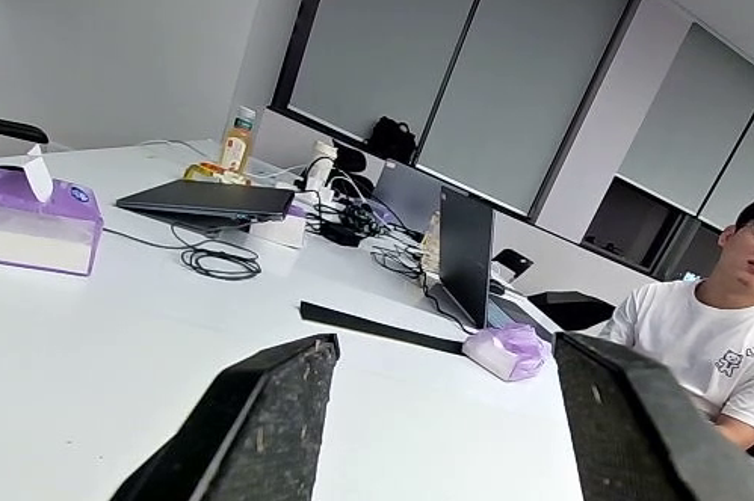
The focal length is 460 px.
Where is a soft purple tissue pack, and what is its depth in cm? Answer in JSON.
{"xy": [11, 225], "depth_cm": 41.1}
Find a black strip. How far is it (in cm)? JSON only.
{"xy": [316, 314], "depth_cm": 61.8}
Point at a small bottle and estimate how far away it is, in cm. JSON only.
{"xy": [239, 138], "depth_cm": 113.4}
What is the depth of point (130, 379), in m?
0.350
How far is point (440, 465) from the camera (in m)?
0.414
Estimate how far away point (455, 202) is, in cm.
98.8
